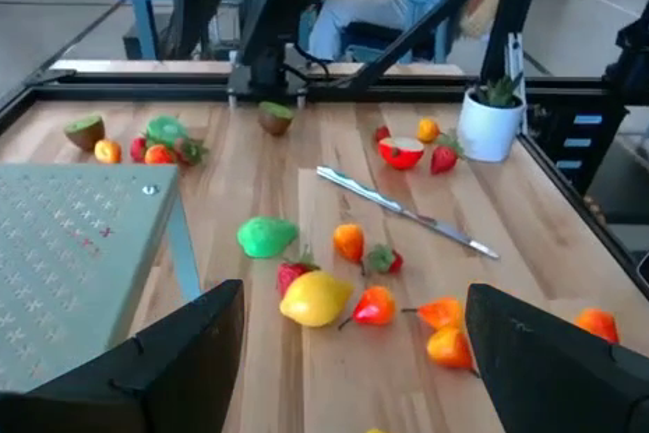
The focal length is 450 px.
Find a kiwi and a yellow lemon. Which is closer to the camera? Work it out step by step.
Kiwi: at (85, 130), depth ≈ 56.9 cm
Yellow lemon: at (318, 292), depth ≈ 35.7 cm
Compare the depths: 35.7 < 56.9
Answer: yellow lemon
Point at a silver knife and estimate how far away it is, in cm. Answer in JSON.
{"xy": [440, 226], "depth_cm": 47.7}
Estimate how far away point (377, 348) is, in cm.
36.0
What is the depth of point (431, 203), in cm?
51.8
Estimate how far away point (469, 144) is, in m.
0.589
